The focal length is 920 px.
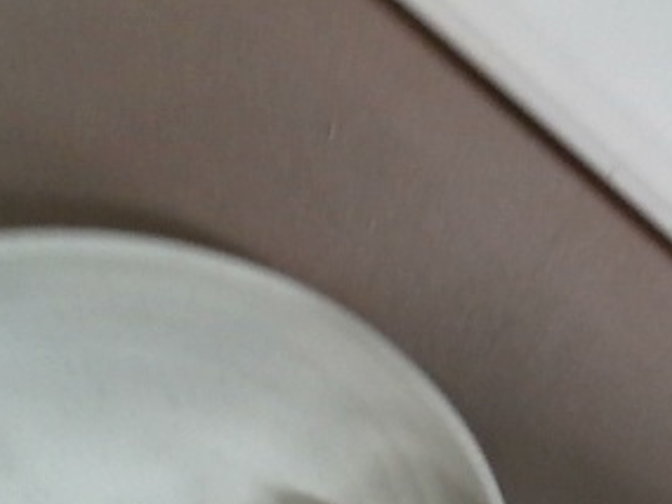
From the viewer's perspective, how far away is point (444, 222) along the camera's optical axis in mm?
221

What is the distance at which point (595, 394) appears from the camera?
238mm

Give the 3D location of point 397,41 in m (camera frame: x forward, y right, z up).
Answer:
(0.210, 0.015, 0.049)

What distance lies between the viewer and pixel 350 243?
8.54 inches

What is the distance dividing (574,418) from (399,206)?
0.076m

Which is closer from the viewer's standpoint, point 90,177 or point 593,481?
point 90,177

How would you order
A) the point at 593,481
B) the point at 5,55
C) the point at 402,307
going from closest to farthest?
the point at 5,55 < the point at 402,307 < the point at 593,481

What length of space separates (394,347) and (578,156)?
0.067 metres

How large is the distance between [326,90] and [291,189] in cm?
2.4

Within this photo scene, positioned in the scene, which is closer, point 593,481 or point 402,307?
point 402,307

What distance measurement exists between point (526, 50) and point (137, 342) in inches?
4.36

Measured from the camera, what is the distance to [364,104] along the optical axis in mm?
211

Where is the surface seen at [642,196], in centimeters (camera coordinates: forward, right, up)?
(22.6, 7.9, 1.4)

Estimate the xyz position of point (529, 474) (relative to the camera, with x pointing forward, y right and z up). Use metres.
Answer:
(0.238, 0.051, -0.059)

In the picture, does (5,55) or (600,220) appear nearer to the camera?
(5,55)

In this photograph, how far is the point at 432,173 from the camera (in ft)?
0.714

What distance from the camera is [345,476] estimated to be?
21.9 centimetres

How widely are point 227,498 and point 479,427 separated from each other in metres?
0.065

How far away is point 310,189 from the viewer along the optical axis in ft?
0.697

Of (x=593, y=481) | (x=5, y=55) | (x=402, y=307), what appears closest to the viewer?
(x=5, y=55)

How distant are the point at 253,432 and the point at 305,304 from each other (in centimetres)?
3.5

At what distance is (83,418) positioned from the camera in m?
0.205

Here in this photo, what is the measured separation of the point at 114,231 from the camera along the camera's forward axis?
20.5cm
